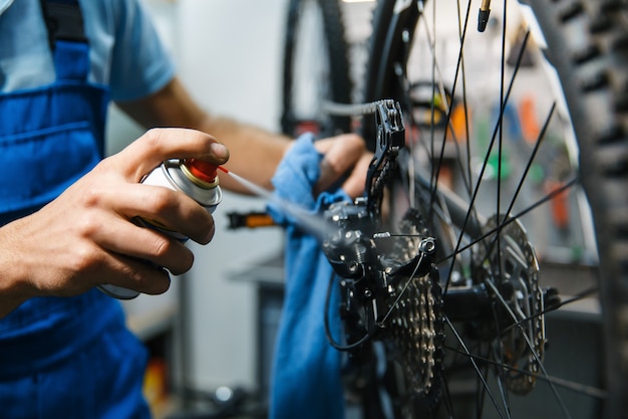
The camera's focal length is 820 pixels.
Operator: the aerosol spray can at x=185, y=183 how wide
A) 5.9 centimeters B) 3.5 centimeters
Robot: A
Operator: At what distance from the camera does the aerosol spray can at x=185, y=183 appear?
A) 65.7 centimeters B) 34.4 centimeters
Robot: A
